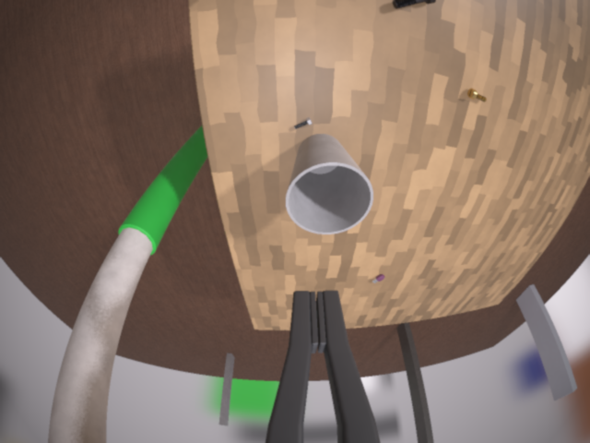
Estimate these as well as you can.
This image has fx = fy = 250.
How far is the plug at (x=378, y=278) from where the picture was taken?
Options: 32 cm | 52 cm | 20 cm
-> 52 cm
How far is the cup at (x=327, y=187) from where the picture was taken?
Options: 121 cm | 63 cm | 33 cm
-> 33 cm
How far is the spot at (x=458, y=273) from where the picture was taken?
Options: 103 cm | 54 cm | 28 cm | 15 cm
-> 54 cm
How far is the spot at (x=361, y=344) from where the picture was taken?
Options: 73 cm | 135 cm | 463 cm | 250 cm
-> 250 cm
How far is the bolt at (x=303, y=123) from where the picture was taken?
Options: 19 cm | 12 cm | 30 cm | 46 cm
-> 30 cm
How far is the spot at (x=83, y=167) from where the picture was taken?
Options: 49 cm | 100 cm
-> 100 cm
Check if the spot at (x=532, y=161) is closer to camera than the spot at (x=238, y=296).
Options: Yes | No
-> Yes
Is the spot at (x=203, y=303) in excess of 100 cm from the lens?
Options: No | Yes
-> Yes
